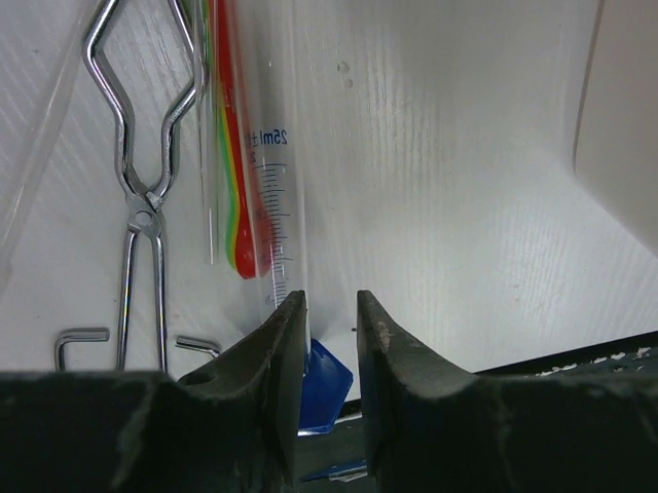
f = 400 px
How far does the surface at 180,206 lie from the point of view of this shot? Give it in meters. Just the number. 0.15
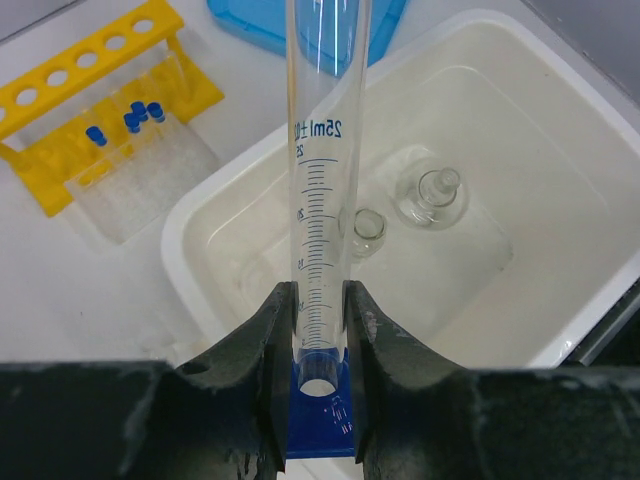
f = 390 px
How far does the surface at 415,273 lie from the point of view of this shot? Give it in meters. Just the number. 0.43
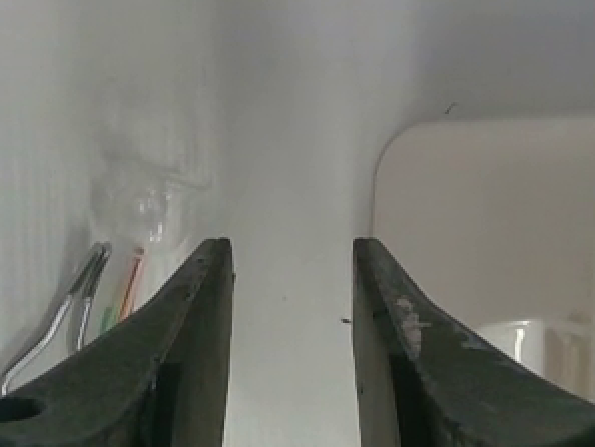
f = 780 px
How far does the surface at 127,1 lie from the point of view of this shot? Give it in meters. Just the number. 0.31
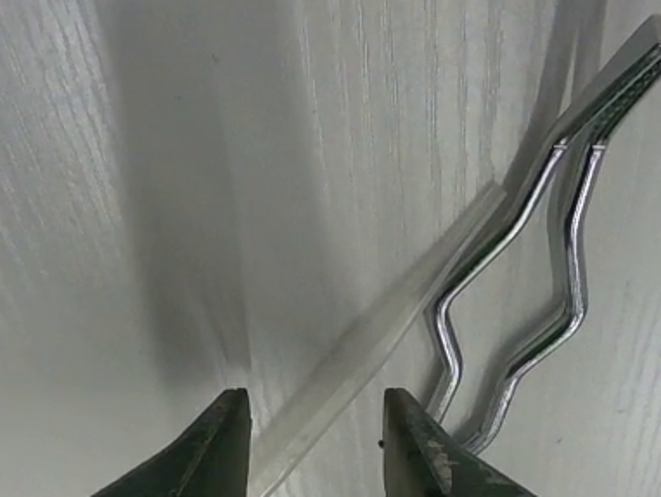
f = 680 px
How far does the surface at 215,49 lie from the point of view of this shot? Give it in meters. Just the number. 0.12
